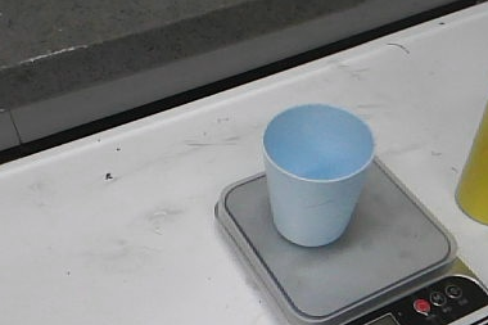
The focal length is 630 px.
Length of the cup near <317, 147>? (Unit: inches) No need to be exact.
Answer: 4
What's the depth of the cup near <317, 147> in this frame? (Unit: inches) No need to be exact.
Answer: 18
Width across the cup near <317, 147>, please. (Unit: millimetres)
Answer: 64
